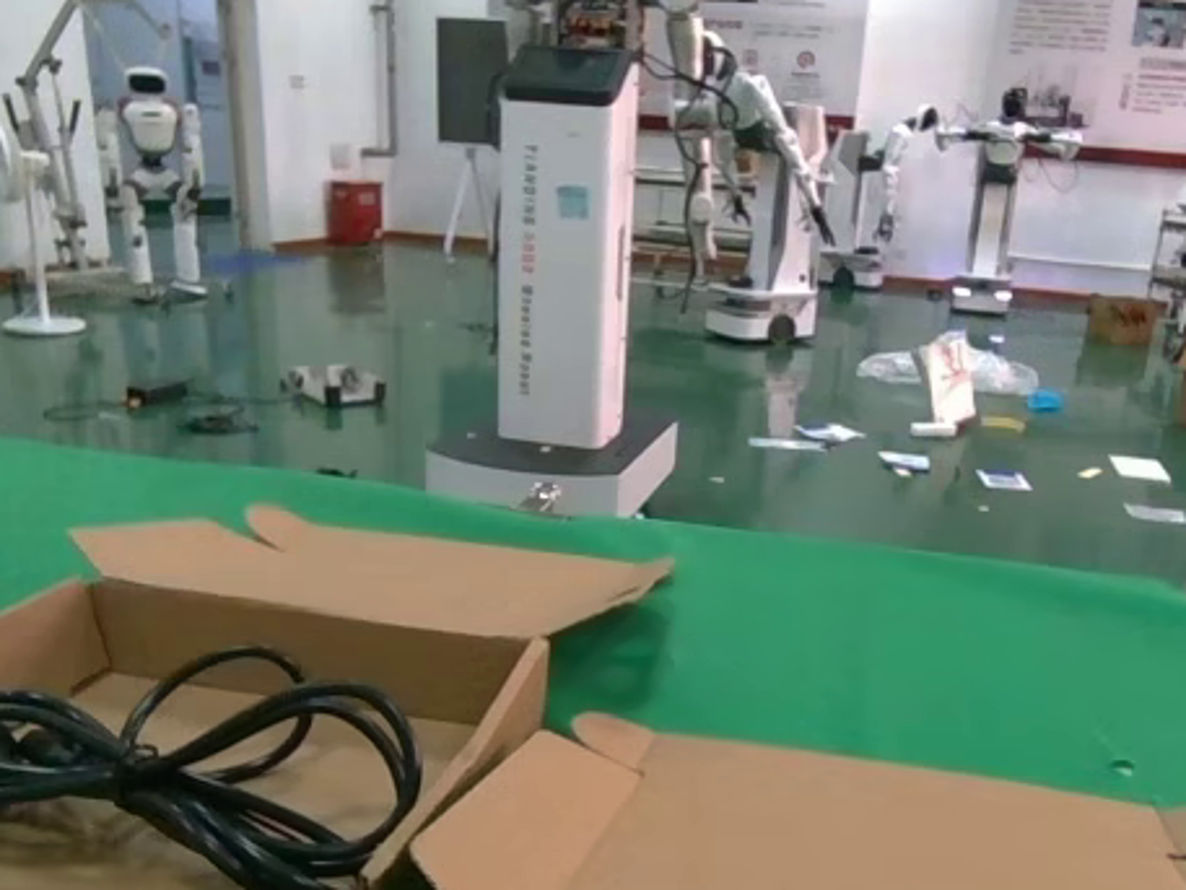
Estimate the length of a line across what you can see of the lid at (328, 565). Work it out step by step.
True size ≈ 30.6 cm
Edges: (76, 532), (624, 604)
Apparent size = √((624 − 76)² + (604 − 532)²) = 553 px
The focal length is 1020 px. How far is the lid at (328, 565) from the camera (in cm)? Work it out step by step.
Distance from the camera = focal length × true size / apparent size = 1020 × 30.6 / 553 = 56.4 cm
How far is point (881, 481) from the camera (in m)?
3.589
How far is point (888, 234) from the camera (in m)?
7.010
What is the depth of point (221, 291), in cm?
607.0
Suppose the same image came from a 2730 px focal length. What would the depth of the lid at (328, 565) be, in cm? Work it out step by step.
Distance from the camera = focal length × true size / apparent size = 2730 × 30.6 / 553 = 151.1 cm
